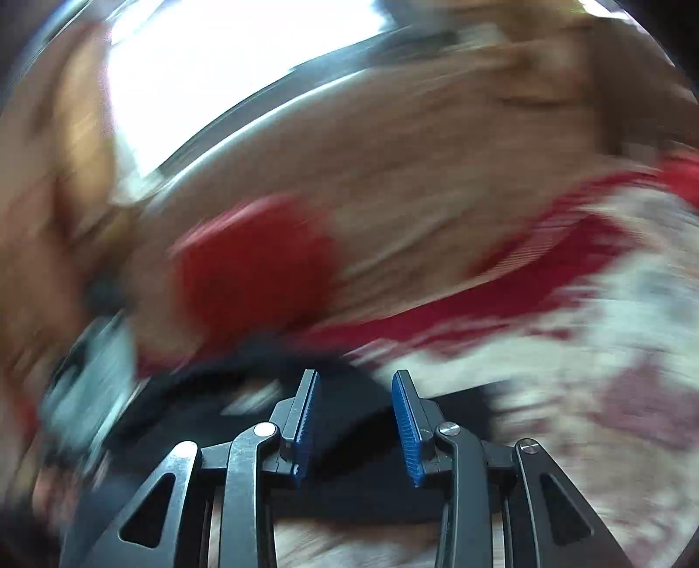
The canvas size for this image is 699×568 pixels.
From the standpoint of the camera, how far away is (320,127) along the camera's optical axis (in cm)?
52.8

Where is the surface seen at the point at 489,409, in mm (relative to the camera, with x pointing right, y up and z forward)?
(112, -82, 187)

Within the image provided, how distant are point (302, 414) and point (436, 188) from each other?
527 millimetres

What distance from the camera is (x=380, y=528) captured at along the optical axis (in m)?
0.15

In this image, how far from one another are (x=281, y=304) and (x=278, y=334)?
0.07 meters

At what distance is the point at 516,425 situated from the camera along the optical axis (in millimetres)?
162

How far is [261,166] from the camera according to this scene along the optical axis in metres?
0.59

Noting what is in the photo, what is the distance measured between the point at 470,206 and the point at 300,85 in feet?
2.79

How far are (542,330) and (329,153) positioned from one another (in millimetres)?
550

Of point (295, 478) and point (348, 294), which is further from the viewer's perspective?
point (348, 294)

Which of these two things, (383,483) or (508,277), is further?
(508,277)

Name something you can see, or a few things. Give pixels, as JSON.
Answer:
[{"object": "dark pants", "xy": [350, 393]}, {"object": "bright window", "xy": [226, 66]}]

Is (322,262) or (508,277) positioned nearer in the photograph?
(508,277)

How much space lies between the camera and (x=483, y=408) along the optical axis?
19.0cm

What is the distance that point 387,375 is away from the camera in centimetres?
27.9

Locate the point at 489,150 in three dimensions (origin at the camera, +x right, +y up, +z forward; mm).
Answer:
(291, 332, 440)

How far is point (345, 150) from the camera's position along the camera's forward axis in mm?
531

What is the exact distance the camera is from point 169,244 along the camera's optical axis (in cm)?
73.2
